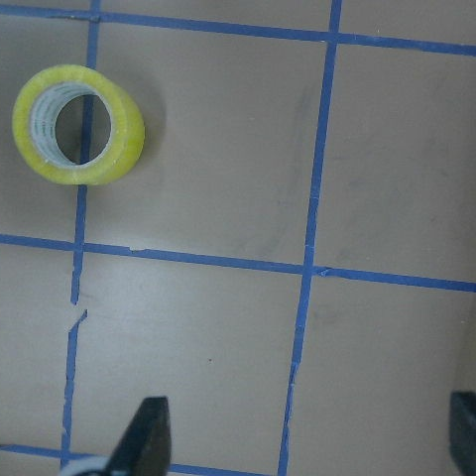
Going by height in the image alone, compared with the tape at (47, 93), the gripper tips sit lower.
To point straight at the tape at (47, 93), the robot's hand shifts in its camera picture up.
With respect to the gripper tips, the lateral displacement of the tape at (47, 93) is 8.8 in to the left.
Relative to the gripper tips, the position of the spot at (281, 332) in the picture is higher.
